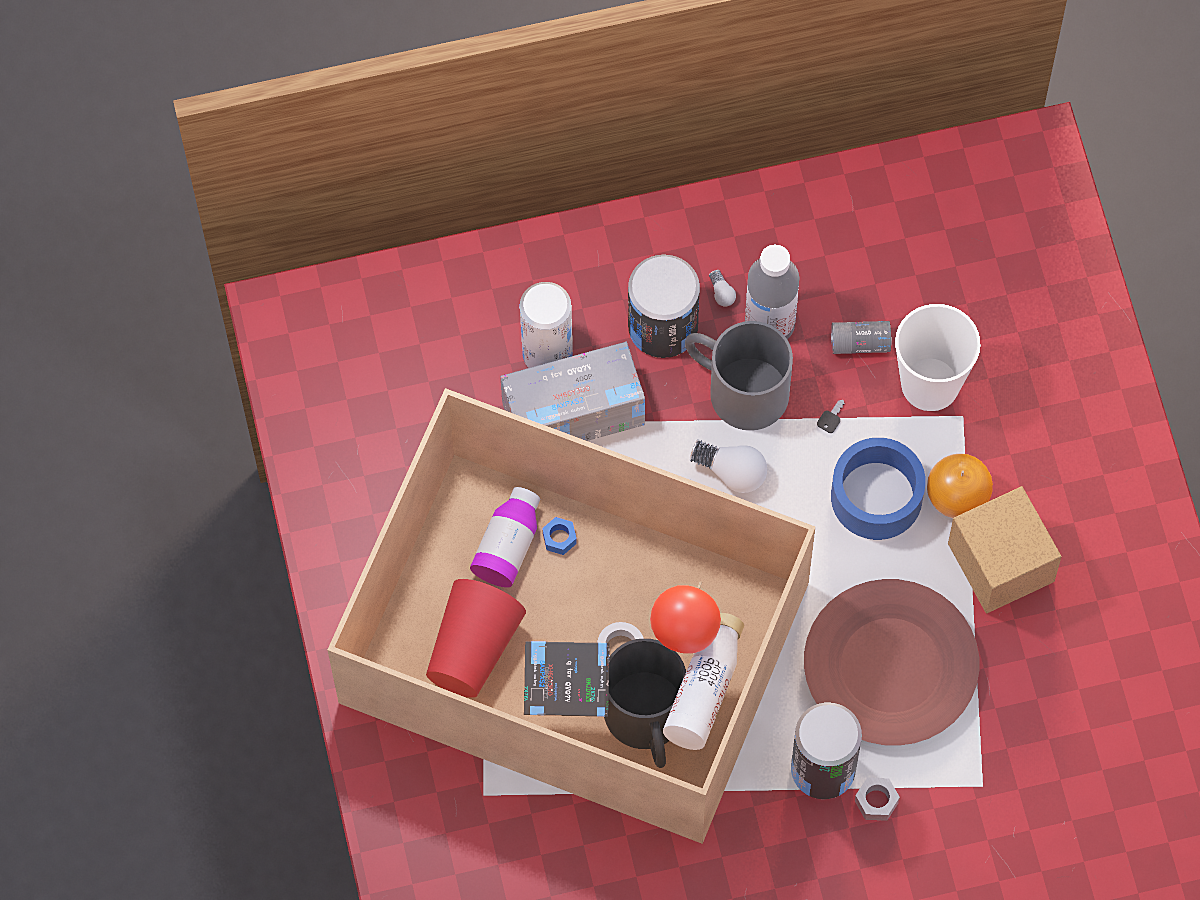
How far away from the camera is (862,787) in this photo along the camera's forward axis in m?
4.18

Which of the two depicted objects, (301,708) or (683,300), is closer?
(683,300)

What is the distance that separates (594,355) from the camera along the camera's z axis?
4.29m

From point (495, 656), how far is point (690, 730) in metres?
0.24

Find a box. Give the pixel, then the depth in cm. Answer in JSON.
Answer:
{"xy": [566, 678], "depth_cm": 410.3}

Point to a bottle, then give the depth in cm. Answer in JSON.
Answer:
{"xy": [507, 539], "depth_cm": 424.7}

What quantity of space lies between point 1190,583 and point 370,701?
0.85m

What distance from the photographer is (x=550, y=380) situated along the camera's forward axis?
14.059 ft

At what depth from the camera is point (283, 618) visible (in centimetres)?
510.6

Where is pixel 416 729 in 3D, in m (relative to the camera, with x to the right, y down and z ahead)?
(-0.187, 0.284, 4.211)

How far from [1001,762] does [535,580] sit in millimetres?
514

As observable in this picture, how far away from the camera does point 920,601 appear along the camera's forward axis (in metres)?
4.26

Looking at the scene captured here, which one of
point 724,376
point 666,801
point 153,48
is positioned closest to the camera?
point 666,801

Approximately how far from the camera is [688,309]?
168.44 inches

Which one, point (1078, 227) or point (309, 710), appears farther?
point (309, 710)

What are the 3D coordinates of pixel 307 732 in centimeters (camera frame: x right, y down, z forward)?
(-35.7, 34.5, 505.2)

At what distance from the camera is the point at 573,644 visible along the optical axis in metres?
4.11

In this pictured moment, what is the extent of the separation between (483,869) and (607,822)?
13.4 centimetres

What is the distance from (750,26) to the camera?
14.167 feet
